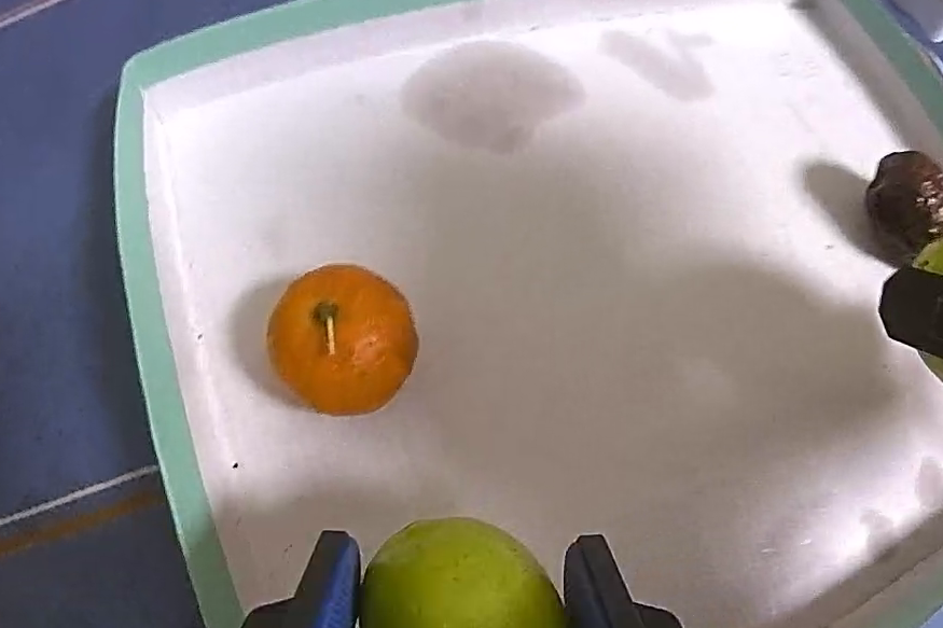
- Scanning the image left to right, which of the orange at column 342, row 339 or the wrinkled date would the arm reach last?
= the wrinkled date
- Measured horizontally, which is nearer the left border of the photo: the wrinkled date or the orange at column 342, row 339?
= the orange
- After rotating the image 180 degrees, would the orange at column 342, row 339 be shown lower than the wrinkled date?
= no
